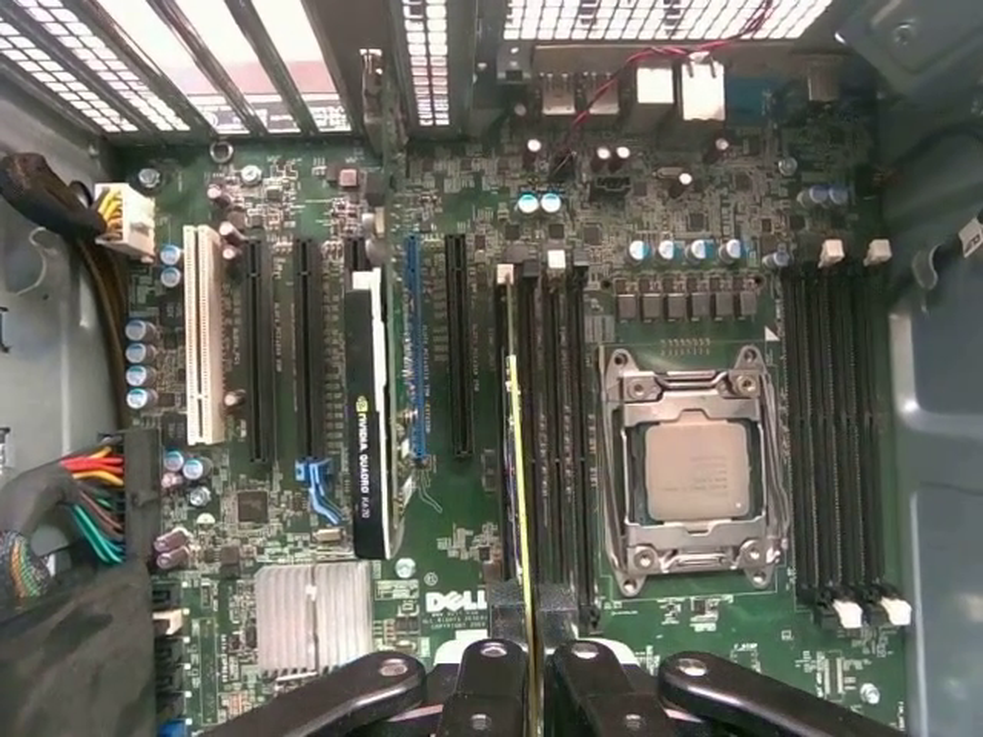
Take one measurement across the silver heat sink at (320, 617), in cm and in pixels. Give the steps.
True size ≈ 4.5 cm
Opposite edges: (257, 621), (372, 614)
Size in pixels = √((372 - 257)² + (621 - 614)²) = 115 px
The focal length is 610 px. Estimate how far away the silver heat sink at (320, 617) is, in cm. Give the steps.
Depth = focal length × true size / size in pixels = 610 × 4.5 / 115 = 23.9 cm
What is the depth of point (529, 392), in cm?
25.0
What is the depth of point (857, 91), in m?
0.260
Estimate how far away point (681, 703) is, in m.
0.096
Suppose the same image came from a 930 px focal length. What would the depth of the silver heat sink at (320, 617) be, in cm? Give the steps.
Depth = focal length × true size / size in pixels = 930 × 4.5 / 115 = 36.4 cm
